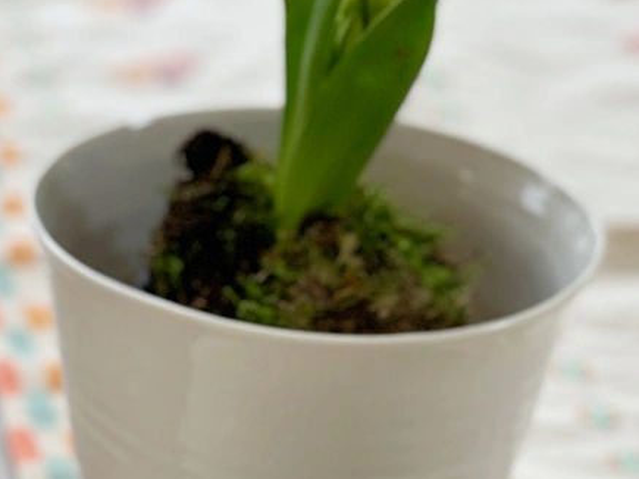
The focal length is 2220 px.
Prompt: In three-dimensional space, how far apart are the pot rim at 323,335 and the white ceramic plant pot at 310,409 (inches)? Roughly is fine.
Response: 1in.

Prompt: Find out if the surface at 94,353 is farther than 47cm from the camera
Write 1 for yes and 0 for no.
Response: 1

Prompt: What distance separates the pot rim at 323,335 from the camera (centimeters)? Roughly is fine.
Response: 62cm.

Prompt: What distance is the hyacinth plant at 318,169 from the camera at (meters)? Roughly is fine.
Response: 0.66m.

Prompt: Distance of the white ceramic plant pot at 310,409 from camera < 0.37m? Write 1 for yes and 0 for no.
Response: 0

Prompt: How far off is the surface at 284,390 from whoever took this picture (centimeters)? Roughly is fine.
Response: 63cm.

